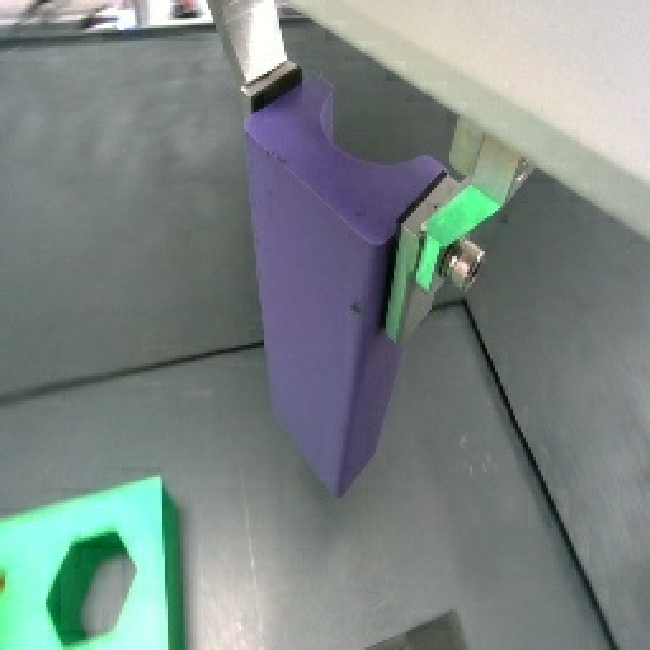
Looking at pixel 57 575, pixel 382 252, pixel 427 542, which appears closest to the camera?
pixel 382 252

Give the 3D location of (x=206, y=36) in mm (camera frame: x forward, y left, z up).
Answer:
(326, 92, 179)

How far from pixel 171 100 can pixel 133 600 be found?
282mm

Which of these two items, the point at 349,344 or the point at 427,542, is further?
the point at 427,542

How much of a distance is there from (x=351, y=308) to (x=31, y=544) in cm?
25.4

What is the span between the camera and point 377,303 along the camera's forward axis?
0.128 m

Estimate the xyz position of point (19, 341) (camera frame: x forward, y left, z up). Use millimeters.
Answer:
(335, 255, -11)

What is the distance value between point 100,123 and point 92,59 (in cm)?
3.6

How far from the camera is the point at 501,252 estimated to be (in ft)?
1.318

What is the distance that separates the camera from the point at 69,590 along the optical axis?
26.1 centimetres

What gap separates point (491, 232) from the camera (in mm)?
412

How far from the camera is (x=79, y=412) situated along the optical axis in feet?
1.132

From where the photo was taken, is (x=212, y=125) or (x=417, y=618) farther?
(x=212, y=125)

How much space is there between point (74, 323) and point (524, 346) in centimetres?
40.6

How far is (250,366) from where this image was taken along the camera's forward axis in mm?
376

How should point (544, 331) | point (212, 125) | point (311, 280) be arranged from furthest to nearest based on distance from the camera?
1. point (544, 331)
2. point (212, 125)
3. point (311, 280)

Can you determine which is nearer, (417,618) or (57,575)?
(57,575)

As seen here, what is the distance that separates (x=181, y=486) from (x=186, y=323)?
0.108 metres

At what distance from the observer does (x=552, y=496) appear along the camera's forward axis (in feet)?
1.077

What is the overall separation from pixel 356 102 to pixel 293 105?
0.806 feet

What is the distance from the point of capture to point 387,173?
122 mm

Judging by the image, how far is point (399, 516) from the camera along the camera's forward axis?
0.324m

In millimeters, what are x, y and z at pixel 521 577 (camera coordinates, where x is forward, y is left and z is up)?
(309, -161, -150)
